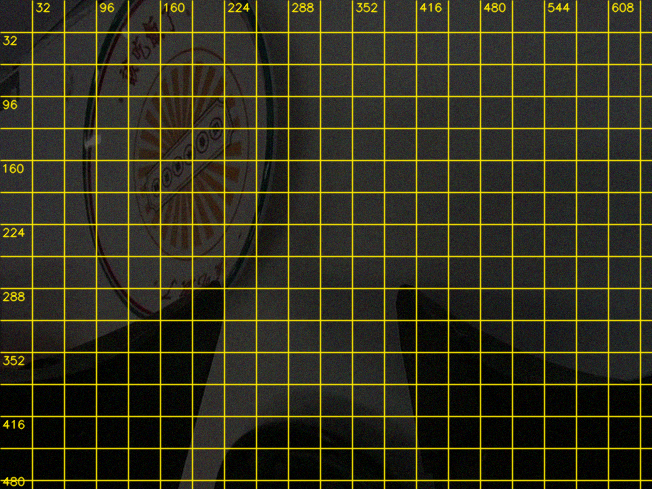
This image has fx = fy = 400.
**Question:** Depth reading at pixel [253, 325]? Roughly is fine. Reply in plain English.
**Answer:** Pixel [253, 325] has a depth from the camera of 8 in.

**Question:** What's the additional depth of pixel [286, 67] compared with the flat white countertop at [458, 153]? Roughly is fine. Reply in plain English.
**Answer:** Taking the flat white countertop at [458, 153] as the reference, pixel [286, 67] is farther away by 2 in.

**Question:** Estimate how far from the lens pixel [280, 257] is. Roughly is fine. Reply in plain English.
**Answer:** Pixel [280, 257] lies at roughly 8 in from the camera.

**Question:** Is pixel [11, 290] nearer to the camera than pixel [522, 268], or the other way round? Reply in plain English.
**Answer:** The nearer to the camera, of pixel [522, 268] and pixel [11, 290], is pixel [522, 268].

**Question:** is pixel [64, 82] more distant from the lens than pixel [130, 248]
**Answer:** yes

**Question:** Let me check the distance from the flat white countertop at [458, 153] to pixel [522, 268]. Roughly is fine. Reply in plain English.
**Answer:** A string stretched from the flat white countertop at [458, 153] to pixel [522, 268] would measure 2 in.

